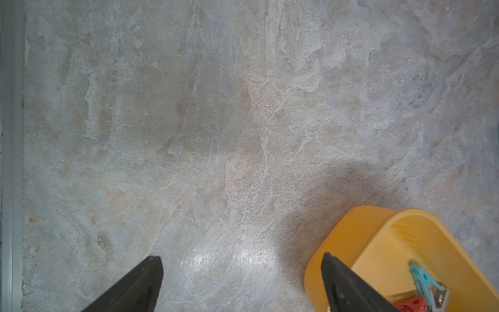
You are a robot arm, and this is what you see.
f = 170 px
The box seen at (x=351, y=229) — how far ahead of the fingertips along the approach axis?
0.078 m in the pointing direction.

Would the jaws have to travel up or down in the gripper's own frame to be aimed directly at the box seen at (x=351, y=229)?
The gripper should go down.

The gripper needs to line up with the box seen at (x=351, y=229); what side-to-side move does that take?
About 0.119 m right.

